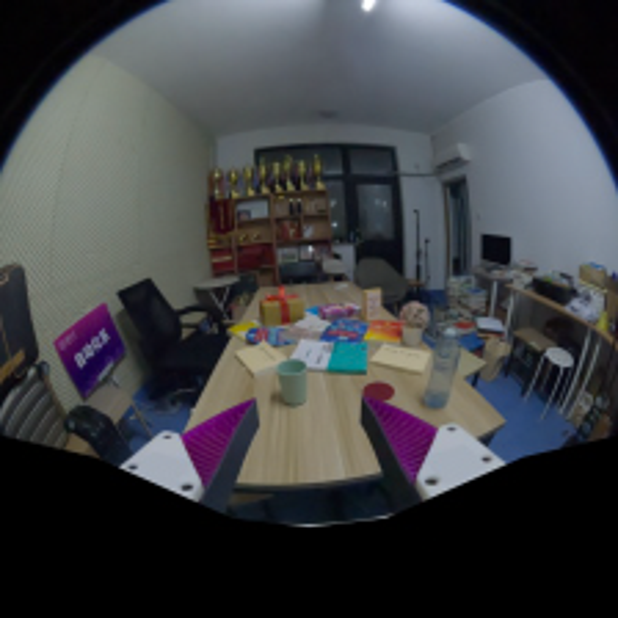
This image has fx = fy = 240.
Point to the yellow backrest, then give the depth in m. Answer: I don't see any yellow backrest in this image.
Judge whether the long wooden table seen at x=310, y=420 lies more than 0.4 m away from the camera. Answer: yes
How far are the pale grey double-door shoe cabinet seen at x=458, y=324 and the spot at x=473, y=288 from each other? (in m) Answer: I can't find the pale grey double-door shoe cabinet in this picture.
